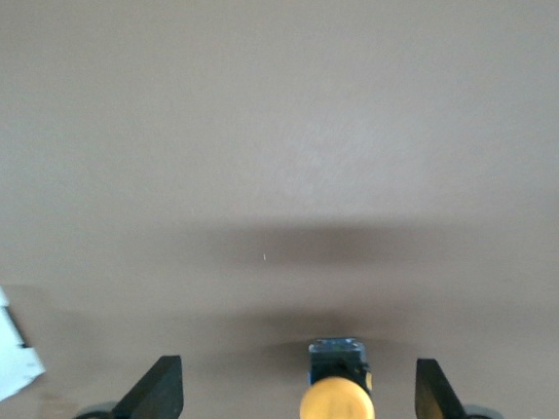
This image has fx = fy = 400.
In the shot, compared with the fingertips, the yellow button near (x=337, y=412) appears lower.
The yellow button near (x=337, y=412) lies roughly 2.4 in from the fingertips.
